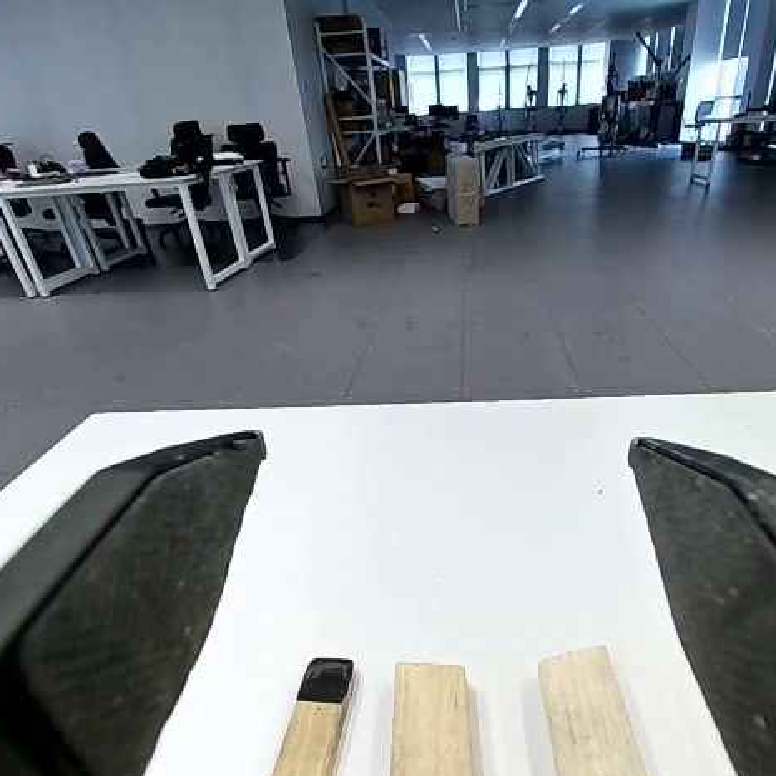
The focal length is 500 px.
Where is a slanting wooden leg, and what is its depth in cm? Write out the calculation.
Location: (594, 743)
Edge pixels: (551, 738), (629, 720)
Size in the image = √((629 - 551)² + (738 - 720)²) = 80 px
Real size ≈ 3.6 cm
Depth = focal length · real size / size in the image = 500 · 3.6 / 80 = 22.5 cm
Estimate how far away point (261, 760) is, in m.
0.24
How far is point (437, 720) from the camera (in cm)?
23.5
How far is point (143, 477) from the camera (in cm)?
6.6
